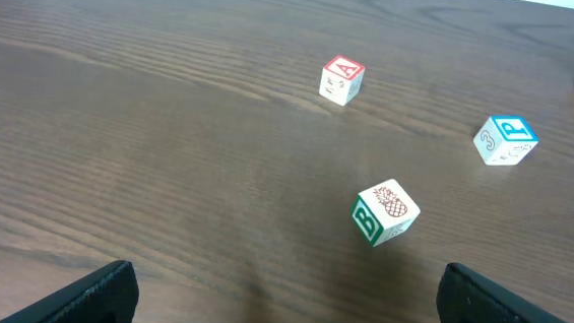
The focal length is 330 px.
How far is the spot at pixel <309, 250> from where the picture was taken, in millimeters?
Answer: Approximately 223 mm.
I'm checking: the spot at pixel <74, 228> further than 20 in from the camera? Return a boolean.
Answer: False
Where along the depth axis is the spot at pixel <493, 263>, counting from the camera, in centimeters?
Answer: Approximately 22.7 cm.
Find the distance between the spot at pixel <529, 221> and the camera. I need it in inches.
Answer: Approximately 9.8 in.
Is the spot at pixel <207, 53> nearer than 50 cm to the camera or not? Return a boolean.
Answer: True
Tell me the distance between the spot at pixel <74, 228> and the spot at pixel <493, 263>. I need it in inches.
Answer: Approximately 11.3 in.
